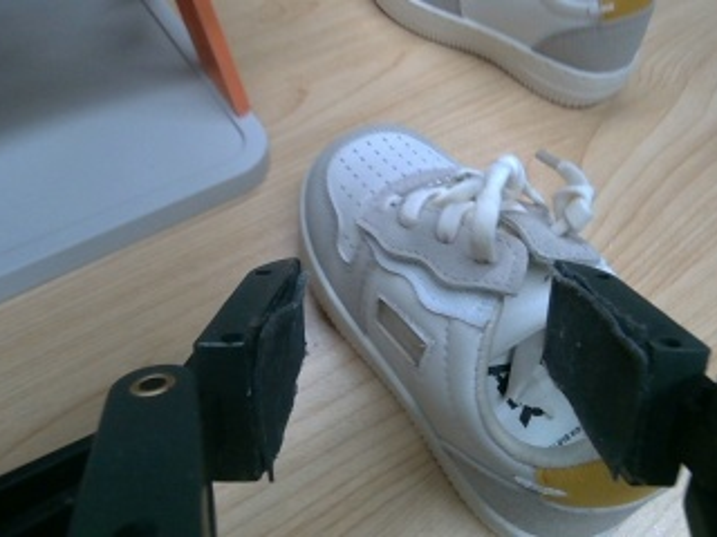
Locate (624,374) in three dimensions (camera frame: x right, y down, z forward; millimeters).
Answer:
(41, 16, 73)

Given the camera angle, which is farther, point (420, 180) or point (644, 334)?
point (420, 180)

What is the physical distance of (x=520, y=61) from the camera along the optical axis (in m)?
0.252

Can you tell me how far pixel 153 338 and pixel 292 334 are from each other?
0.105 meters

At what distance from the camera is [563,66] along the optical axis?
0.240 metres

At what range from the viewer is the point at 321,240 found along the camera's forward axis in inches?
6.69

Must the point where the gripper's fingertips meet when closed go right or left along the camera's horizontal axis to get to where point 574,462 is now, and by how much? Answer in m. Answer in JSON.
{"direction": "right", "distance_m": 0.031}

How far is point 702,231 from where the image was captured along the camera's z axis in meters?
0.221

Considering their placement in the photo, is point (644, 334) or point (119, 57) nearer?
point (644, 334)

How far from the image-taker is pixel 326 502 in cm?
15.4

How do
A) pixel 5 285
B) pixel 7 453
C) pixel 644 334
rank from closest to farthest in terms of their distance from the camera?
pixel 644 334 → pixel 7 453 → pixel 5 285

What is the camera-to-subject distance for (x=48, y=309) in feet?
0.590

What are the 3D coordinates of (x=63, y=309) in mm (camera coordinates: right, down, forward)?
(-107, 15, 180)

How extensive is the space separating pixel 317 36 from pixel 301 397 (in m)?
0.200

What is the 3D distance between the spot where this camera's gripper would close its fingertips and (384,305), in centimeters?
3.1

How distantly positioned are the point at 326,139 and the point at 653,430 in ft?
0.630

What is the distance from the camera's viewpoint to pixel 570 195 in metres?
0.124

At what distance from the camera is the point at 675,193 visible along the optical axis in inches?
9.13

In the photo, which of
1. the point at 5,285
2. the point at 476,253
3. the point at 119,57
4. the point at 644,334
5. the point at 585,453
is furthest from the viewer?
the point at 119,57

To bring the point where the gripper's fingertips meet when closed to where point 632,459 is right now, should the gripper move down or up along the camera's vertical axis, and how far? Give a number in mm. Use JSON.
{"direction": "down", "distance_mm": 22}

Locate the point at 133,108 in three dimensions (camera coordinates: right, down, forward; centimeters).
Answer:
(-9.9, -7.1, 21.8)

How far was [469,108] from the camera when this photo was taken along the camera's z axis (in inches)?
9.86

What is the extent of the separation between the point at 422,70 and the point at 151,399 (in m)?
0.241

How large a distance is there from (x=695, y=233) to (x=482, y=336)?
0.545ft

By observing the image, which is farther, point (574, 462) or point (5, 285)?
point (5, 285)

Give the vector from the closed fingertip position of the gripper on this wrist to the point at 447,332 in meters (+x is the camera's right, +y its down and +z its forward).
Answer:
(0.008, 0.009, 0.011)

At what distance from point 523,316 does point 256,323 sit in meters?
0.082
